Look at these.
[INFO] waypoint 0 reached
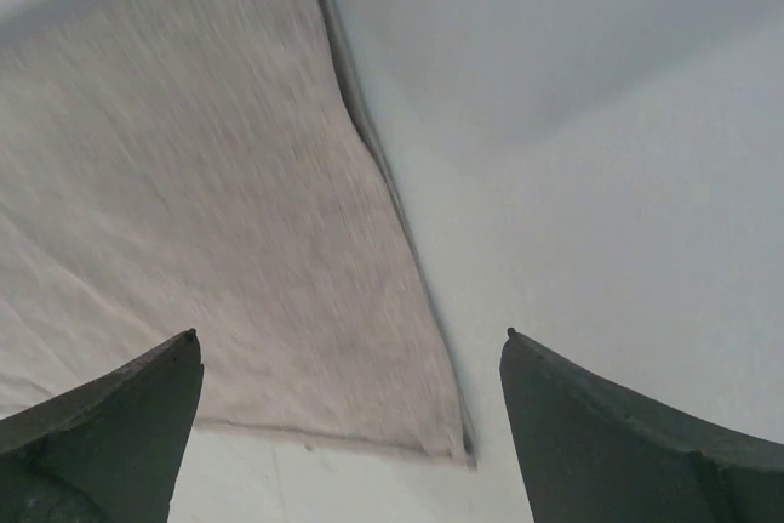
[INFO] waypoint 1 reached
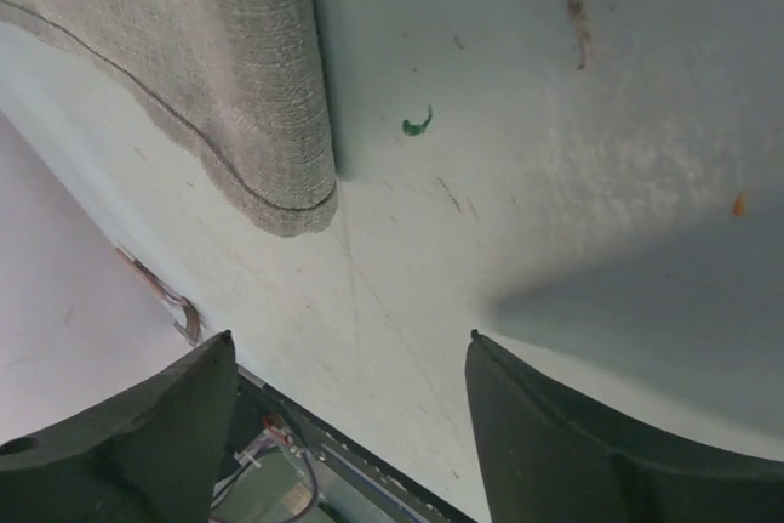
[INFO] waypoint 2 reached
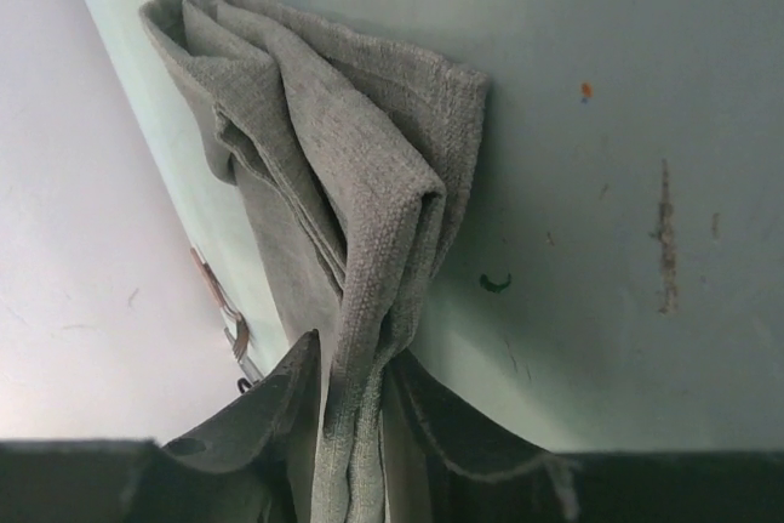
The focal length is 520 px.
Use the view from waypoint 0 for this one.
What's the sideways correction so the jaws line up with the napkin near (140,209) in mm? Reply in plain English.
104 millimetres left to line up with the napkin near (140,209).
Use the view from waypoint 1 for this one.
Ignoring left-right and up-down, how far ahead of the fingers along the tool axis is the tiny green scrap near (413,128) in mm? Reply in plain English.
Estimated 19 millimetres.
